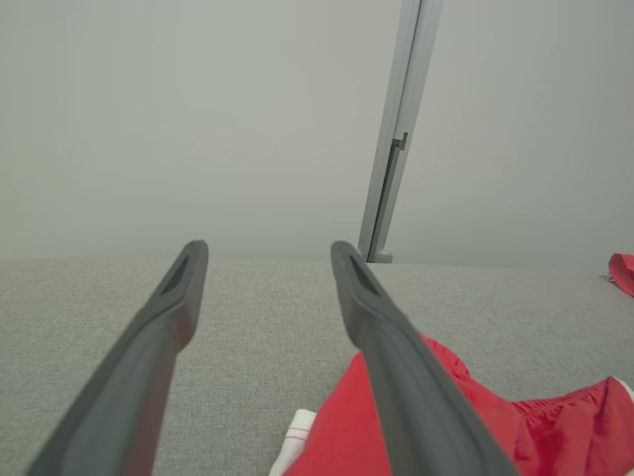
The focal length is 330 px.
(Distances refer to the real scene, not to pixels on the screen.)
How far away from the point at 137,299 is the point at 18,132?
0.52 meters

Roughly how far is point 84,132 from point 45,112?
7.7cm

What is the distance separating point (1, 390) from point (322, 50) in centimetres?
62.2

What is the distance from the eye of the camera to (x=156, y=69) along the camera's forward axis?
21.22 inches

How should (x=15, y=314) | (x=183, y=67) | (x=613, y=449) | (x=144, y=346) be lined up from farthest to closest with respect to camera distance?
(x=183, y=67) > (x=15, y=314) > (x=613, y=449) > (x=144, y=346)

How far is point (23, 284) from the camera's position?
325mm

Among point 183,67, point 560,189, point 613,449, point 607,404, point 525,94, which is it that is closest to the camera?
point 613,449

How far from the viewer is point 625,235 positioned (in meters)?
0.83

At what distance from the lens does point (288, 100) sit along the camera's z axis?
597 millimetres

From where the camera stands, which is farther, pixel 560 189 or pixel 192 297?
pixel 560 189

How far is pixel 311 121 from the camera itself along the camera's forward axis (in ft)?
2.03

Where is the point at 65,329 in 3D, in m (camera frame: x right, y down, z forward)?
(-0.224, 0.083, 0.265)

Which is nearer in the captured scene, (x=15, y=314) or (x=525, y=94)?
(x=15, y=314)

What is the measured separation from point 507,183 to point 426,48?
1.101ft

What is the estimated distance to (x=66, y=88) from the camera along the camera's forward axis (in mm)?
527

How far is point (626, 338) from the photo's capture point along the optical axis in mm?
353

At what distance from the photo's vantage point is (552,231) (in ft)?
2.63

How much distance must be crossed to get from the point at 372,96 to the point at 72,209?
2.133 ft

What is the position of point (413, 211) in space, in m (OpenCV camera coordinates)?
(0.211, -0.059, 0.738)

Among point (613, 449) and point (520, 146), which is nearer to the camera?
point (613, 449)

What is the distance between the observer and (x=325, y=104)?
0.61 metres

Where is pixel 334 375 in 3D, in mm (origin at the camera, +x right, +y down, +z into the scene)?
(14, 107, 259)

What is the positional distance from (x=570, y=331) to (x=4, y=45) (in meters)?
0.92
